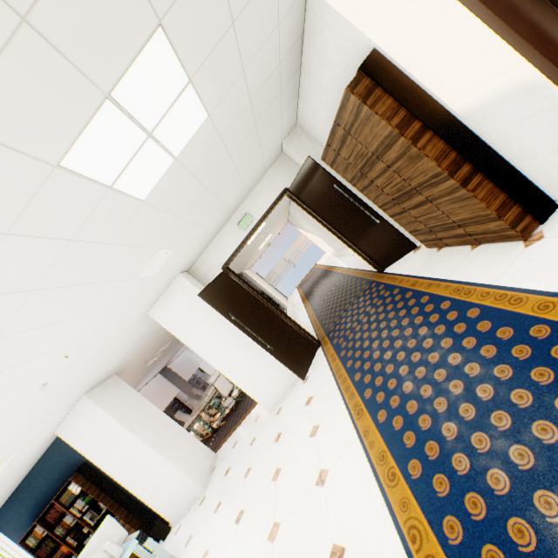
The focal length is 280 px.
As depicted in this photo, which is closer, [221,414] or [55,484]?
[55,484]

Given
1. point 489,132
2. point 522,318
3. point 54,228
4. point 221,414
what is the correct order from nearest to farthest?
point 54,228 → point 522,318 → point 489,132 → point 221,414

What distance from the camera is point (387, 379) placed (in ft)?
9.61

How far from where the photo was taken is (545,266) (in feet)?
7.29

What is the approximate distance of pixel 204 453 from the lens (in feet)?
20.3

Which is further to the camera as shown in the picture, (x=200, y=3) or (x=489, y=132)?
(x=489, y=132)

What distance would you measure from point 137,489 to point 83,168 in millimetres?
6271

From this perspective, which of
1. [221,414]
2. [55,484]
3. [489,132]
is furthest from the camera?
[221,414]

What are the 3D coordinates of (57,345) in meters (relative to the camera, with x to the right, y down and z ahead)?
(-2.48, 0.75, 3.13)

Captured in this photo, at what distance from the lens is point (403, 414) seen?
2.40m

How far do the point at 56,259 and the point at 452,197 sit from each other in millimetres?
3596

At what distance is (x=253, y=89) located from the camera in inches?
113

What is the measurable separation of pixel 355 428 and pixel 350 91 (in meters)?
3.24

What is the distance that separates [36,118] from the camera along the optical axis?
4.44 ft

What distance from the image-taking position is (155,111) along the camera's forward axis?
6.44 feet

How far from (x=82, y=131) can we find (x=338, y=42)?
2.53 meters

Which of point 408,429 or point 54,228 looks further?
point 408,429

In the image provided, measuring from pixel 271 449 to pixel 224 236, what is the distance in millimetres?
3764

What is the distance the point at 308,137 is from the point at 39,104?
433cm

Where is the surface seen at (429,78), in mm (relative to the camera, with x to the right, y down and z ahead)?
(1288, -1721, 2389)

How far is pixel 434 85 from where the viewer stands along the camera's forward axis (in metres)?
2.42

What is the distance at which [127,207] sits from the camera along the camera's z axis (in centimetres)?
246

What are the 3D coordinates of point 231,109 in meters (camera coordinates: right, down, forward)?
(-0.48, -1.70, 2.79)
